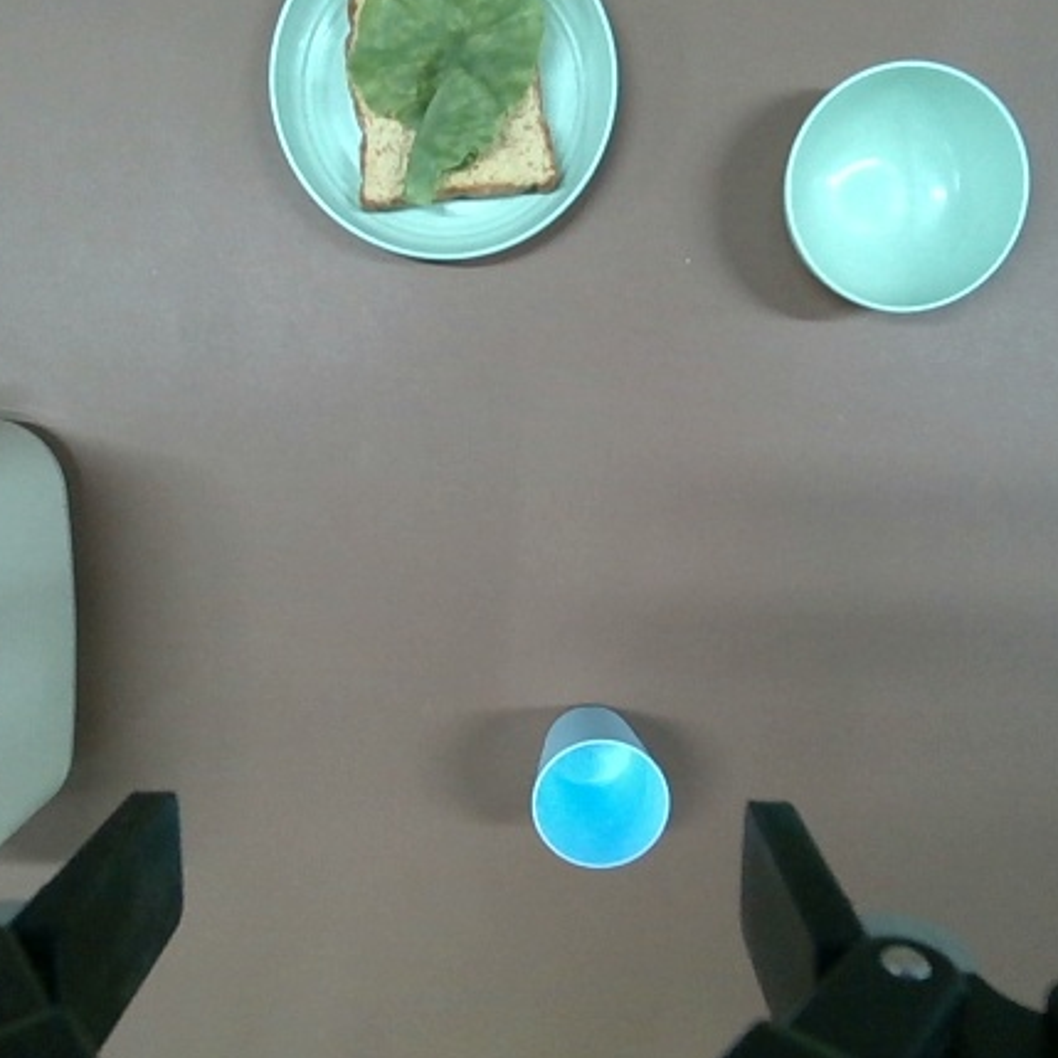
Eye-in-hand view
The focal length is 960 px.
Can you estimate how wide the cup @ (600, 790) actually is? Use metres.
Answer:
Around 0.077 metres
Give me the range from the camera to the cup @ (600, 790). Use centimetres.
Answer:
Around 58.6 centimetres
